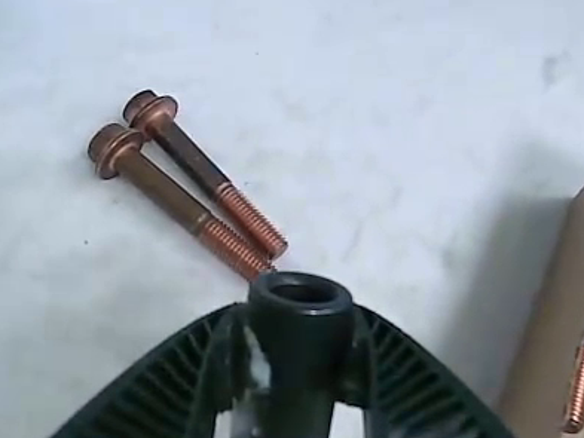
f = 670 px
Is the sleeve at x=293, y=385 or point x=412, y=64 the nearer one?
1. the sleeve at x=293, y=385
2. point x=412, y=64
1. the sleeve at x=293, y=385

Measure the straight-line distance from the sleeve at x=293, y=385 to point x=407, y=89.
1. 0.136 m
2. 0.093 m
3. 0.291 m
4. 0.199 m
4. 0.199 m

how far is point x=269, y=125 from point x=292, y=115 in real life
0.012 m

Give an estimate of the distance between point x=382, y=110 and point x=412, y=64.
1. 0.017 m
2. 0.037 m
2. 0.037 m

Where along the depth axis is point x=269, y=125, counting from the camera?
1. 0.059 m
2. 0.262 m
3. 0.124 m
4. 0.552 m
2. 0.262 m

